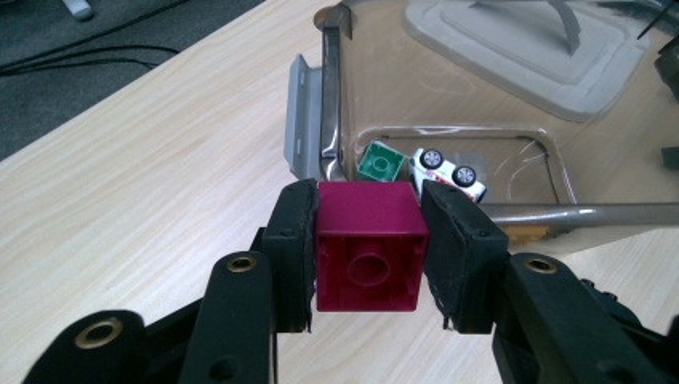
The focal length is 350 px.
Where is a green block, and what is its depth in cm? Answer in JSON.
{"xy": [380, 164], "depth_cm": 30.0}
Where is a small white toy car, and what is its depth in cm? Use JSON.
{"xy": [445, 170], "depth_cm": 26.7}
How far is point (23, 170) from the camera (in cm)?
32.2
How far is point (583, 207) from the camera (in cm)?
16.3
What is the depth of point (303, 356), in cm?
25.4
